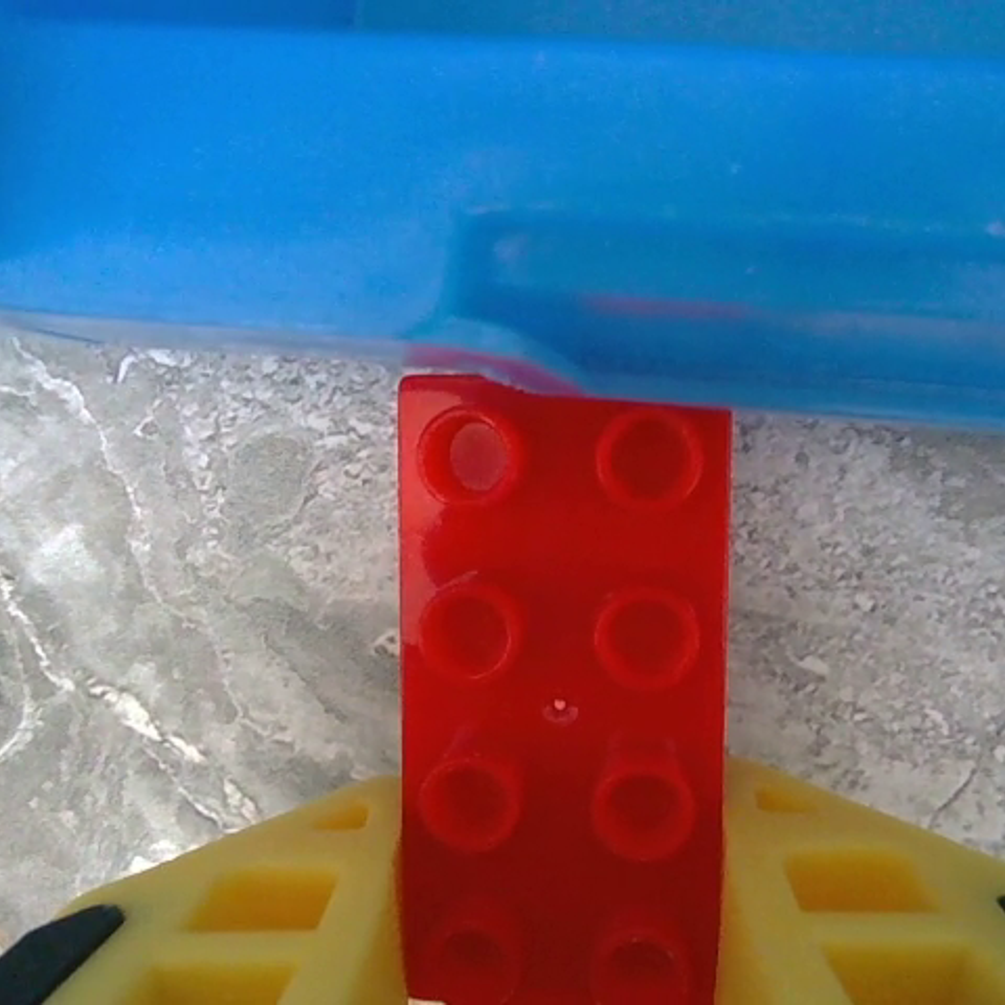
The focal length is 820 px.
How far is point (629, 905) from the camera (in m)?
0.074
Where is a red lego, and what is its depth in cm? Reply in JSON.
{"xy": [566, 522], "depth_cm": 7.1}
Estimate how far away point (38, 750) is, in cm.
10.5
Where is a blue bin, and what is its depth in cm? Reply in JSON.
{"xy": [76, 168], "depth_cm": 4.0}
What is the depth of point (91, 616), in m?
0.103
